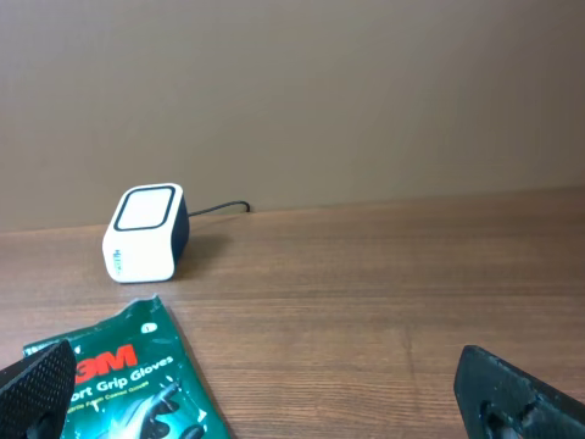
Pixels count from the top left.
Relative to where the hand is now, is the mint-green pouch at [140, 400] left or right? Looks like left.
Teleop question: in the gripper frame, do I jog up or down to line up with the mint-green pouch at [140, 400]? Go down.
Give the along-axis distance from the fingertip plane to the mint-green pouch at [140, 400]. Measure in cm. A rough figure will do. 15 cm along the approach axis.
